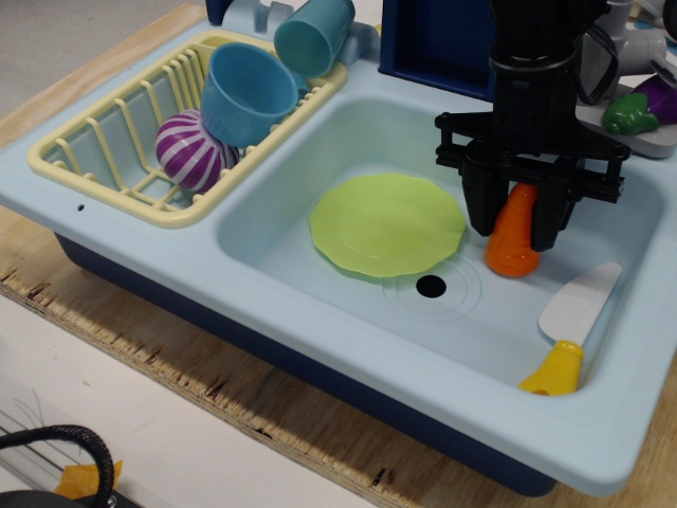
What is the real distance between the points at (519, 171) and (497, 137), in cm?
2.5
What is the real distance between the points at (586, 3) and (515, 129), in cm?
6.5
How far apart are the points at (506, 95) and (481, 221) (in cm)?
8.1
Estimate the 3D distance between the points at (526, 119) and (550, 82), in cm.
2.3
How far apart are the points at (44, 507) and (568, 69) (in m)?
0.304
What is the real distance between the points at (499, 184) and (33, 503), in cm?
27.9
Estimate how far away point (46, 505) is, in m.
0.259
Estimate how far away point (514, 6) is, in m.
0.285
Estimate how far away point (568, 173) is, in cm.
32.4
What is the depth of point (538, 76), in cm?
29.7
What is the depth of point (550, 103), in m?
0.306
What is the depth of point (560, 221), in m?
0.337
